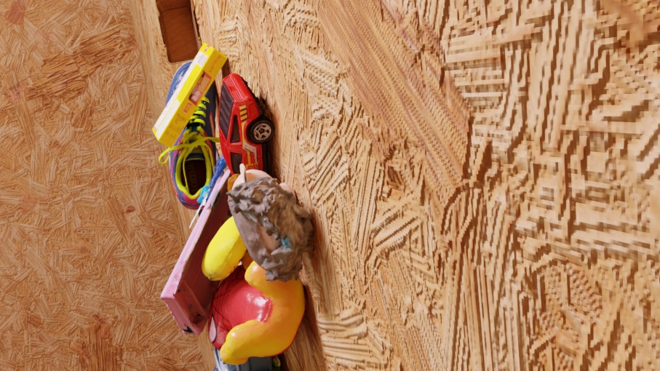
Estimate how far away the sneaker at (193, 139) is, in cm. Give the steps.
Edge pixels: (191, 62), (178, 198)
True size across the line of sight ≈ 21.5 cm
Size in the image = √((191 - 178)² + (198 - 62)²) = 137 px
Focal length ≈ 670 px
Distance from the camera = focal length × true size / size in the image = 670 × 21.5 / 137 = 105.1 cm
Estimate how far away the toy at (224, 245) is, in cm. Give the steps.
Edge pixels: (238, 231), (208, 279)
True size across the line of sight ≈ 6.9 cm
Size in the image = √((238 - 208)² + (279 - 231)²) = 57 px
Distance from the camera = focal length × true size / size in the image = 670 × 6.9 / 57 = 81.1 cm
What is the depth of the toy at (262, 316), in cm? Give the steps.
Edge pixels: (246, 254), (246, 360)
True size across the line of sight ≈ 13.4 cm
Size in the image = 360 - 254 = 106 px
Distance from the camera = focal length × true size / size in the image = 670 × 13.4 / 106 = 84.7 cm
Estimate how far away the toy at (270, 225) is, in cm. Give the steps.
Edge pixels: (236, 180), (301, 269)
True size across the line of sight ≈ 11.9 cm
Size in the image = √((301 - 236)² + (269 - 180)²) = 110 px
Distance from the camera = focal length × true size / size in the image = 670 × 11.9 / 110 = 72.5 cm
